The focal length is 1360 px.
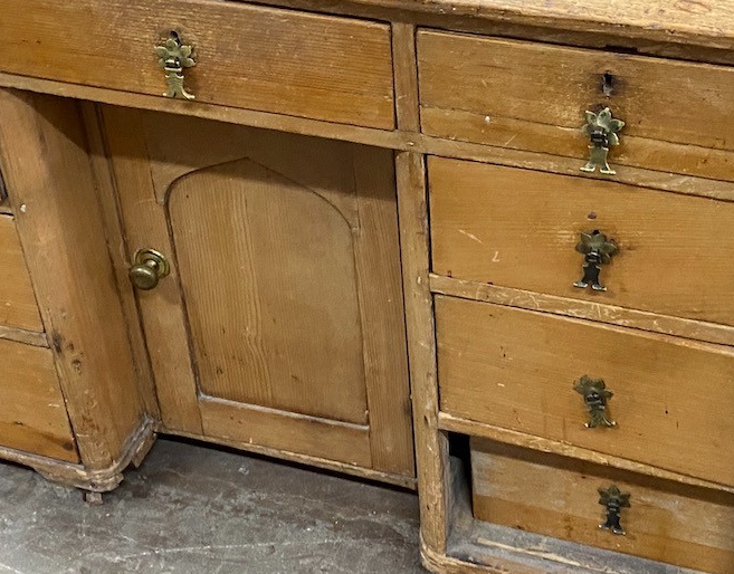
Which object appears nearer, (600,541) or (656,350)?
(656,350)

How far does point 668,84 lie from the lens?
4.04ft

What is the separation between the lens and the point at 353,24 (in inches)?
50.8

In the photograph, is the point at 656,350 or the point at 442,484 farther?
the point at 442,484

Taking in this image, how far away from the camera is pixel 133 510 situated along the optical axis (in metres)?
1.99

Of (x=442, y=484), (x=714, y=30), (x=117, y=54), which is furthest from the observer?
(x=442, y=484)

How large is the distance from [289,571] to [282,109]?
77cm

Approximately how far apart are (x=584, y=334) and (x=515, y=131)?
277 millimetres

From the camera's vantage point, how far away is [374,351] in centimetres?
178

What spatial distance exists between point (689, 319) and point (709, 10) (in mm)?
372

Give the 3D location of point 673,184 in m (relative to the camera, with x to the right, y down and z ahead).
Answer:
(0.29, -0.10, 1.31)

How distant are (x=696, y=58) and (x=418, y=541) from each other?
936mm

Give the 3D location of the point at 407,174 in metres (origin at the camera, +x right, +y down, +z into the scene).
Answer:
(0.04, -0.12, 1.41)

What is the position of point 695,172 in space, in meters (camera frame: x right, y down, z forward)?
(0.31, -0.11, 1.29)

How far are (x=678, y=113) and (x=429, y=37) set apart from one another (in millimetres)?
239

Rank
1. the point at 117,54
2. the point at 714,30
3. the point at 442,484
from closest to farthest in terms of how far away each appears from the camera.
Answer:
the point at 714,30
the point at 117,54
the point at 442,484

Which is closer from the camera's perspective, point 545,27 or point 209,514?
point 545,27

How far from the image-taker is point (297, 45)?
4.36ft

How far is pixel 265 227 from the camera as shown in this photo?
1.70 metres

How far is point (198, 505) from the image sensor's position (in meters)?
1.99

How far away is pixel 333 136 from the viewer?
1.39m

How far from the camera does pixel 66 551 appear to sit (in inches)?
76.1

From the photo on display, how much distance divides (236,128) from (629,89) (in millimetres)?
534
